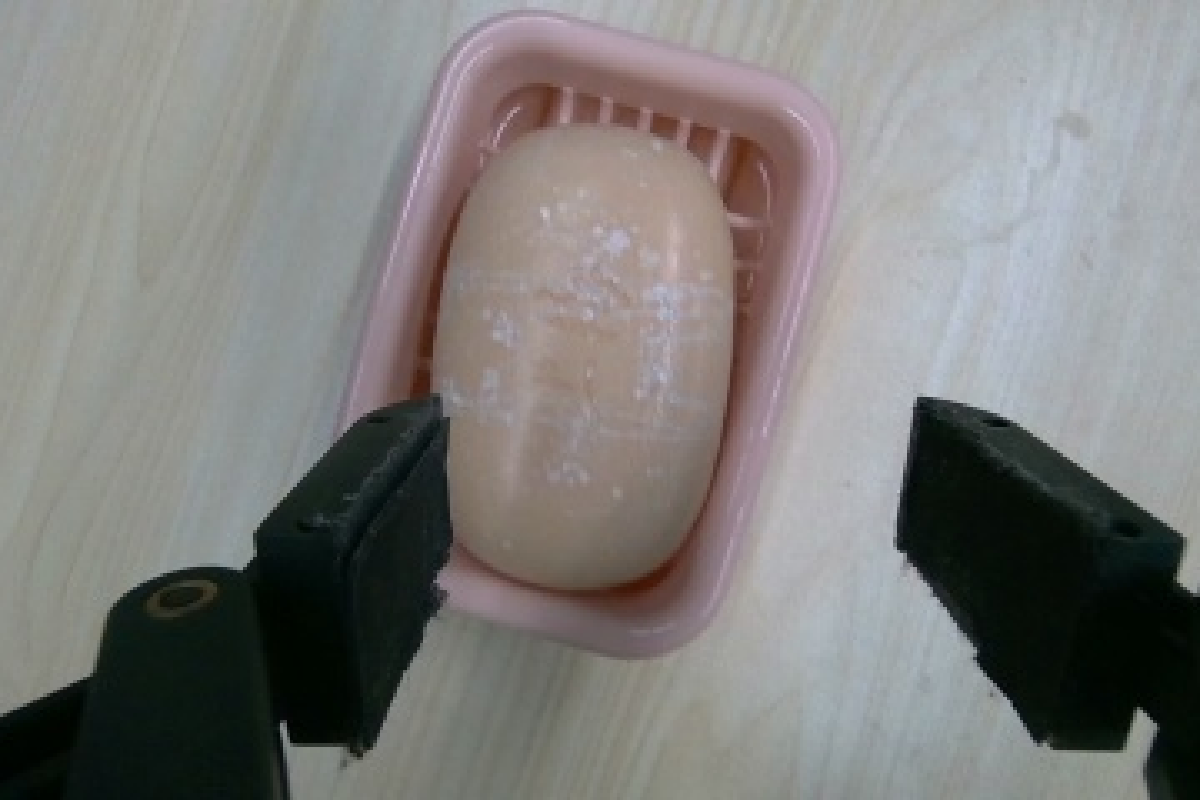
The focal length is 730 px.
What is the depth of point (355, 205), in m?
0.177
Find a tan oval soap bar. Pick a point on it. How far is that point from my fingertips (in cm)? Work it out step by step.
Where the fingertips would meet: pixel (675, 448), depth ≈ 11.4 cm
Tan oval soap bar: pixel (581, 365), depth ≈ 13.2 cm
Forward = object depth - fingertip depth = 13.2 - 11.4 = 1.8 cm
Right of the fingertips ≈ -1.5 cm
Down from the fingertips ≈ -1.4 cm
Total distance = √(forward² + right² + down²) = √(1.8² + (-1.5)² + (-1.4)²) = 2.7 cm
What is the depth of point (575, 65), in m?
0.150
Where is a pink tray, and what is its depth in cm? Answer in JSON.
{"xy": [541, 71], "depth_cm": 15.2}
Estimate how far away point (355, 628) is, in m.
0.068
